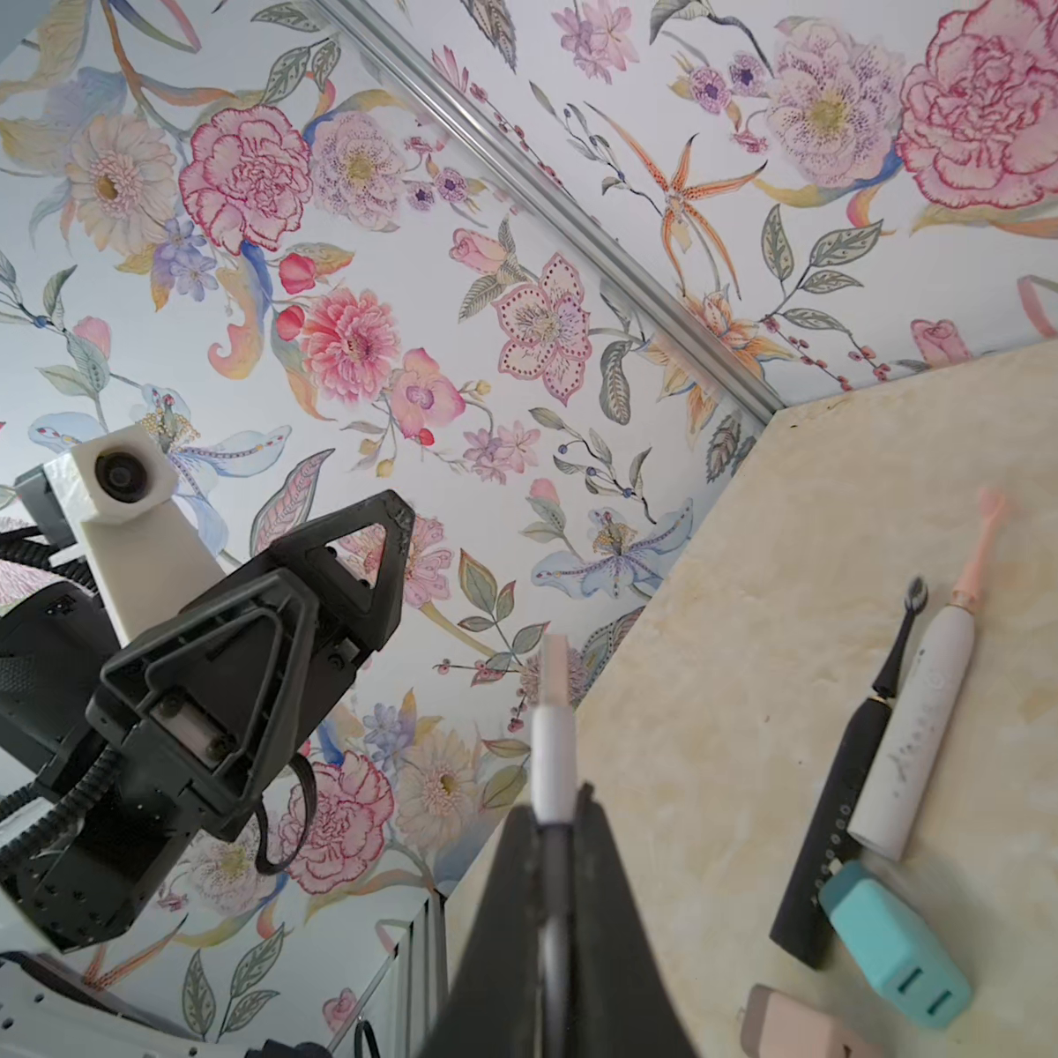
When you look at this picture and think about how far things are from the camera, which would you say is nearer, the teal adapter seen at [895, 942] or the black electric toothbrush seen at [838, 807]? the teal adapter
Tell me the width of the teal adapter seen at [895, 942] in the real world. roughly 0.033 m
